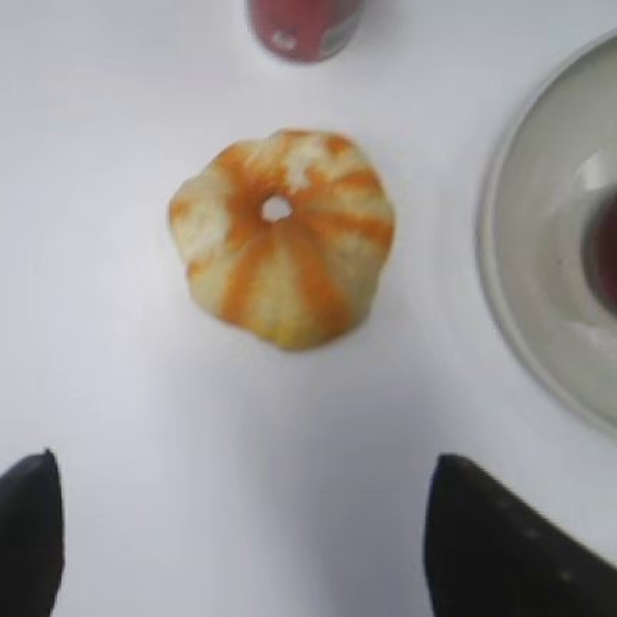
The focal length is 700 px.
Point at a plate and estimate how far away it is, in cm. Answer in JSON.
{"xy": [529, 314], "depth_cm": 32.6}
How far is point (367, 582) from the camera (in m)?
0.337
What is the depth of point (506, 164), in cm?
31.7
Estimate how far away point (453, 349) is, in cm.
33.9
